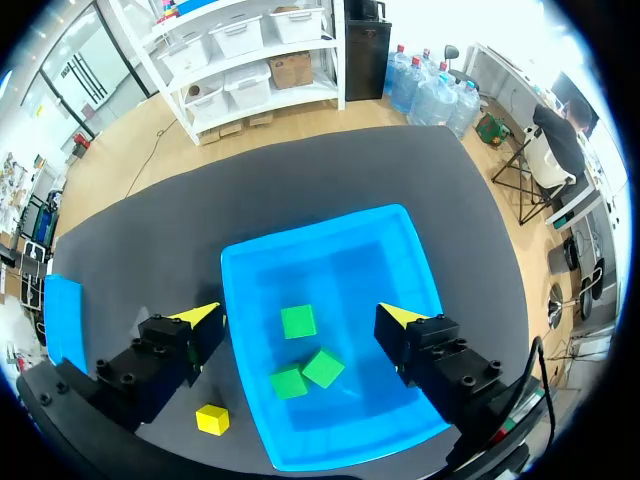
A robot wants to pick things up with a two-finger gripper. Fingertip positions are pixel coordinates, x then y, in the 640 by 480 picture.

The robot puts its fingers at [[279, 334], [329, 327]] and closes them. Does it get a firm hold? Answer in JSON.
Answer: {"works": true}

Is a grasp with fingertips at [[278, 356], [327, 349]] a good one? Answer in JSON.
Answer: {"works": false, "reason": "misses"}

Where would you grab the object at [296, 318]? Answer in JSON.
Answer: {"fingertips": [[279, 324], [326, 315]]}

